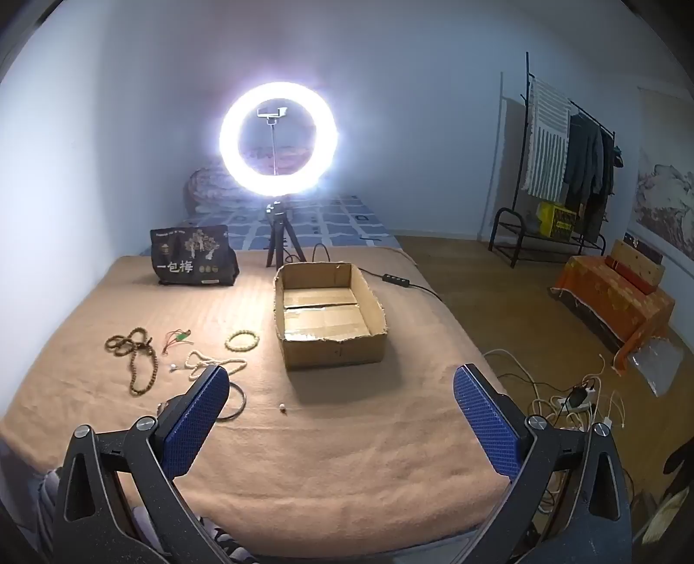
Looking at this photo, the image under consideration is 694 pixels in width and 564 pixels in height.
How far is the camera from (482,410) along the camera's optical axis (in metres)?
0.08

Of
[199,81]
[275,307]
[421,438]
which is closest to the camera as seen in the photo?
[421,438]

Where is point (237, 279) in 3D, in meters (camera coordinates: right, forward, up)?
(-0.266, 0.647, 0.023)

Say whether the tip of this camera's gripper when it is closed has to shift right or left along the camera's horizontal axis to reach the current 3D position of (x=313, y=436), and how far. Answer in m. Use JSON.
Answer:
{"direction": "left", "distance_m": 0.037}

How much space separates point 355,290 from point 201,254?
0.38m

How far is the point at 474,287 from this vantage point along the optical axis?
137.7 centimetres

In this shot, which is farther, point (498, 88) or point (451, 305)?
point (498, 88)

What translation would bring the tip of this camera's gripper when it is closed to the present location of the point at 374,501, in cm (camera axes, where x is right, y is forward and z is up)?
(3.6, 9.7, -20.1)

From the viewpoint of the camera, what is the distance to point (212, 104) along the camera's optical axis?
130.6 centimetres

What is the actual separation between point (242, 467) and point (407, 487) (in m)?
0.20

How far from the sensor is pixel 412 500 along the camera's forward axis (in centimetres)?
22.5

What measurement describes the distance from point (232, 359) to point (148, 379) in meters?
0.16

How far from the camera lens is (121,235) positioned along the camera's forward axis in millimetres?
692

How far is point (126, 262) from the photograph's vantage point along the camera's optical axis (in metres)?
0.67

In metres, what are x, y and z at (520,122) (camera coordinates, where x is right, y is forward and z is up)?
(1.557, 1.592, 1.437)

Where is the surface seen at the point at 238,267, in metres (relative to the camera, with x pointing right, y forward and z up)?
(-0.287, 0.706, 0.058)

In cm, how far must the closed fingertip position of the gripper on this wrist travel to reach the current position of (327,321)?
38.2

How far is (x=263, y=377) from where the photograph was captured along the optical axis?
15.12 inches

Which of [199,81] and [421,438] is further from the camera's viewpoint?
[199,81]

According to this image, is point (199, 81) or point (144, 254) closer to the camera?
point (144, 254)

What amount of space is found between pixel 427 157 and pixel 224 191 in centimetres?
141.7

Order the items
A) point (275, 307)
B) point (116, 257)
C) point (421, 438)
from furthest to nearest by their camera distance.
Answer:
point (116, 257) > point (275, 307) > point (421, 438)

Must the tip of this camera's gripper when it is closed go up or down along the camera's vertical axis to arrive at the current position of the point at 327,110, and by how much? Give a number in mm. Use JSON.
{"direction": "up", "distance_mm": 402}

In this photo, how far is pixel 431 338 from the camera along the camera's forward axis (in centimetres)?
48.4

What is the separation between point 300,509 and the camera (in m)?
0.21

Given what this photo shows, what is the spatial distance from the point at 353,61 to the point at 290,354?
188.3 cm

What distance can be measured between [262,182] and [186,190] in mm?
937
